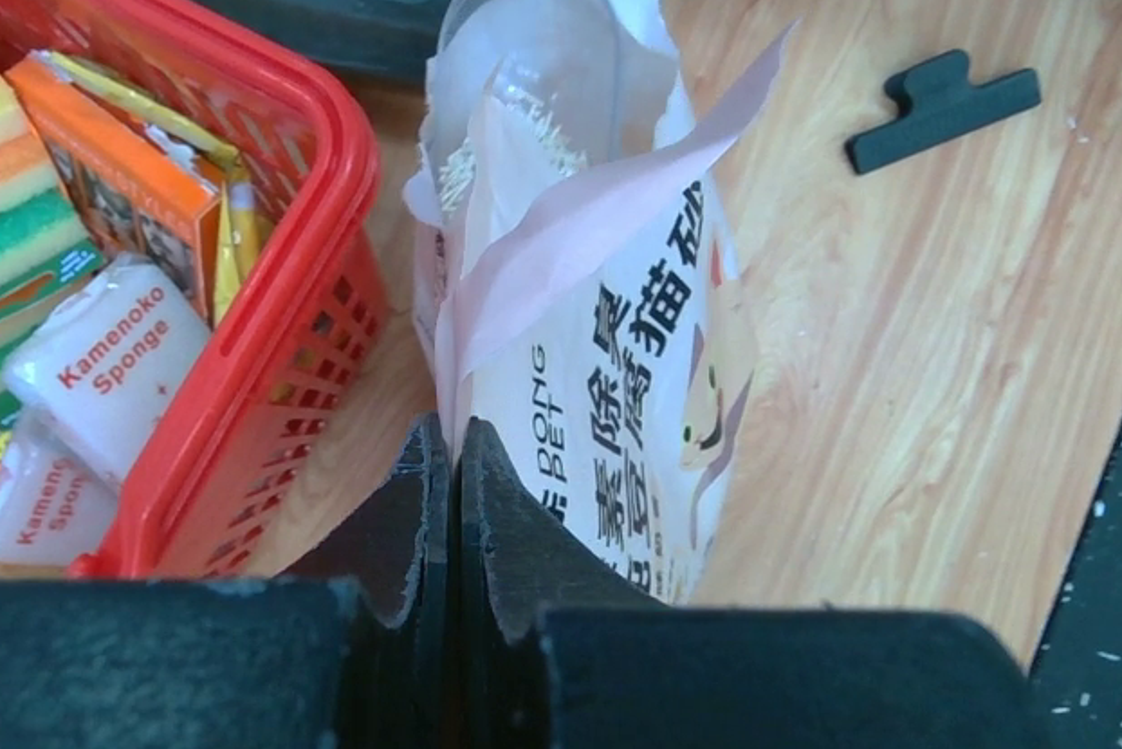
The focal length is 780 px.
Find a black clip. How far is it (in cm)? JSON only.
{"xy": [951, 107], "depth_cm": 40.5}
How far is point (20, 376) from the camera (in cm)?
27.5
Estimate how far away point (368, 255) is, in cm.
31.4
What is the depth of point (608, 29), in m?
0.216
